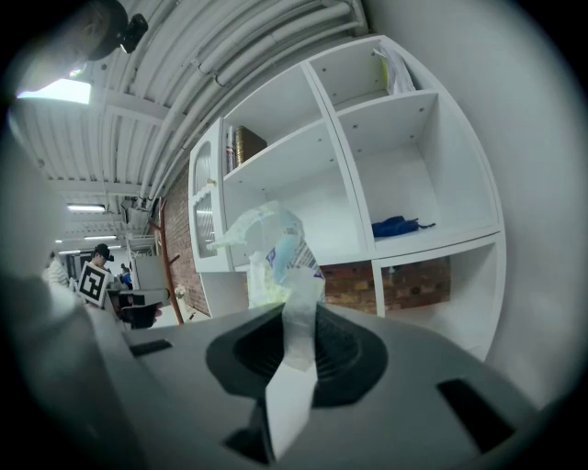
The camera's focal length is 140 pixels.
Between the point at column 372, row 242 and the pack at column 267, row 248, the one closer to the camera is the pack at column 267, row 248.
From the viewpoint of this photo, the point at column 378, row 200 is 16.6 inches away.
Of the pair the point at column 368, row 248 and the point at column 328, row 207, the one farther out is the point at column 328, row 207.
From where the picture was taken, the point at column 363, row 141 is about 13.7 inches away.
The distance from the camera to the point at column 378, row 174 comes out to 16.4 inches.
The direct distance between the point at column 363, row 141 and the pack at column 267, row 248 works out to 17.0 inches.
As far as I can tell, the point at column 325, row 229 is 20.6 inches from the camera.
